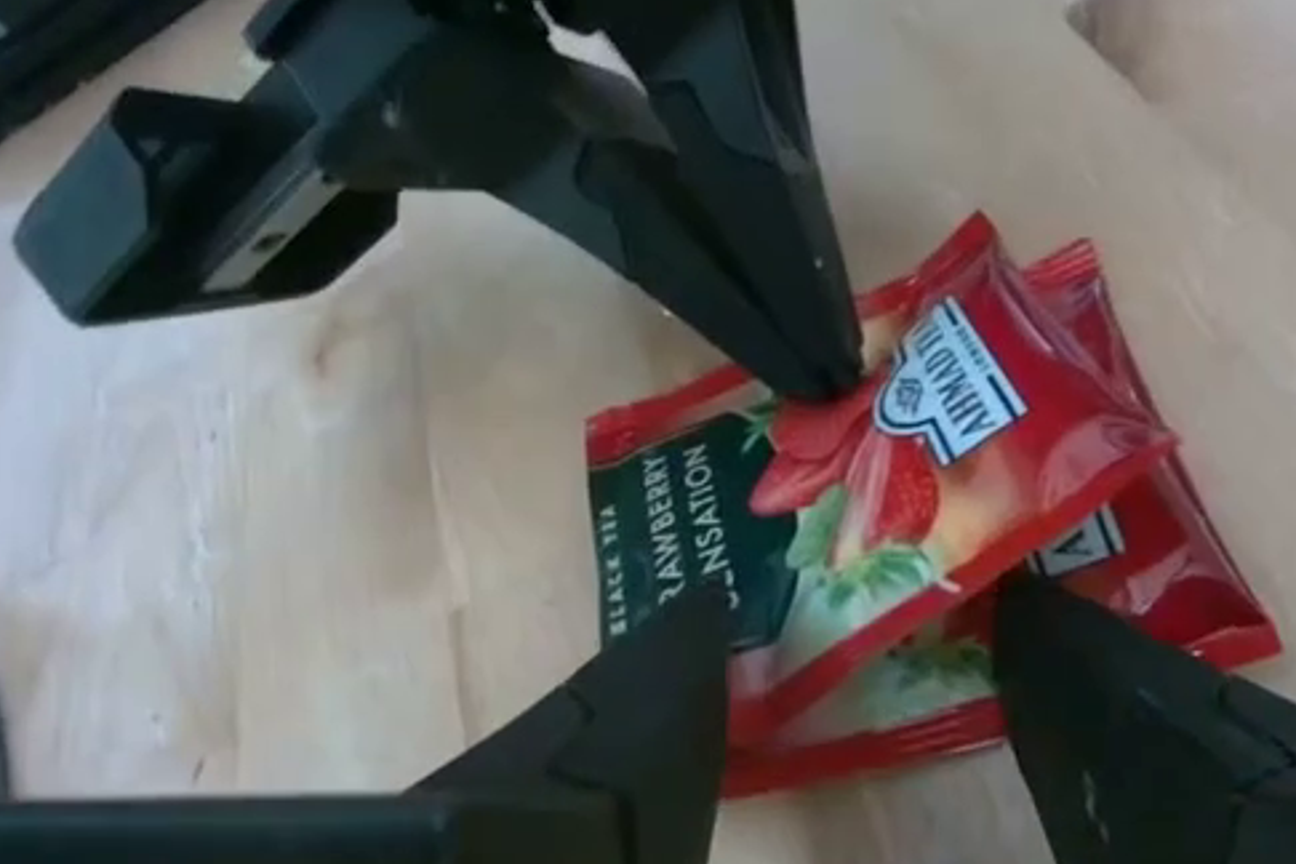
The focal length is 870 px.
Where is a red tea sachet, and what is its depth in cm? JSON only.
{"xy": [854, 505], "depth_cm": 11.1}
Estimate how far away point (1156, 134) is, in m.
0.131
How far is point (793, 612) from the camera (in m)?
0.109
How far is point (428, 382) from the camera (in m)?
0.173
